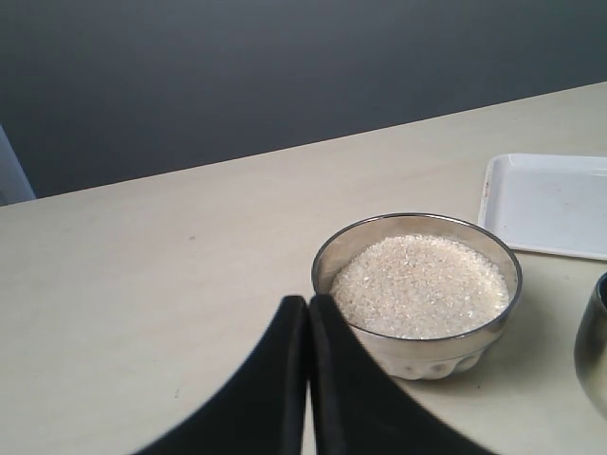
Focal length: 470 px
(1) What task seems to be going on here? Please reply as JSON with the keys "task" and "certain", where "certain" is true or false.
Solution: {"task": "possibly scooping or moving grains from a metal bowl", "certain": false}
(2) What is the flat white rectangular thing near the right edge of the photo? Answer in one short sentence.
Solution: It looks like a shallow white tray with rounded corners.
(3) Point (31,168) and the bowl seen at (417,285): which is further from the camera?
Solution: point (31,168)
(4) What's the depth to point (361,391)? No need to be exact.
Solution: 0.07m
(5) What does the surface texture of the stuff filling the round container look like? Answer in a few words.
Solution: Fine and grainy
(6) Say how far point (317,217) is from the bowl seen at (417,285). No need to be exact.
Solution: 0.19m
